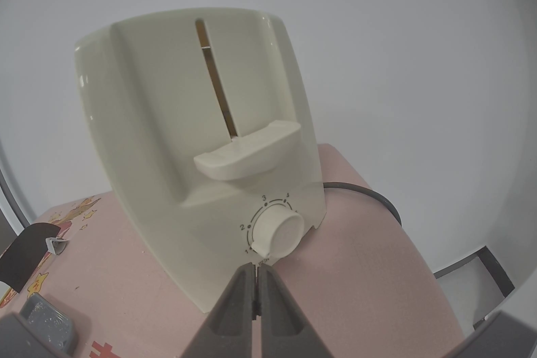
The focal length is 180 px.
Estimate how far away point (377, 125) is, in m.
0.28
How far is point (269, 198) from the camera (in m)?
0.09
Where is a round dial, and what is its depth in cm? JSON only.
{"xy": [277, 233], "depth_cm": 8.6}
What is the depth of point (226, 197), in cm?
7.9
